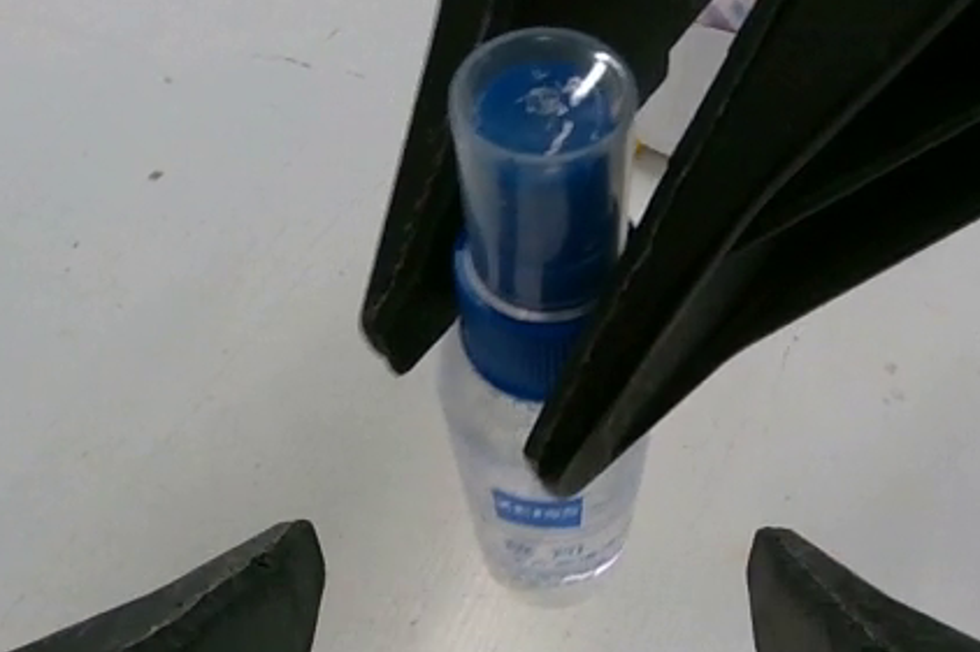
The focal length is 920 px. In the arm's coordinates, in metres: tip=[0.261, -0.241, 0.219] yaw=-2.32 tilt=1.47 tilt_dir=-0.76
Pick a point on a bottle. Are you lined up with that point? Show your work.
Bottle: pixel (542, 110)
Where the gripper would land if lowered vertically: (530, 547)
Offset right in the picture: about -0.004 m
Offset up in the picture: about 0.002 m
Picture right, in the arm's axes = (cos(yaw), sin(yaw)) = (cos(-2.32), sin(-2.32)) = (-0.681, -0.732)
Picture up, in the arm's axes = (-sin(yaw), cos(yaw)) = (0.732, -0.681)
Move = offset right * picture right + offset up * picture up = -0.004 * (-0.681, -0.732) + 0.002 * (0.732, -0.681) = (0.004, 0.002) m
Goal = tip + move = (0.261, -0.241) + (0.004, 0.002) = (0.265, -0.239) m
Distance to move = sqrt(0.004^2 + 0.002^2) = 0.004 m
Lined up (within 0.02 m)? 0.004 < 0.02, so yes
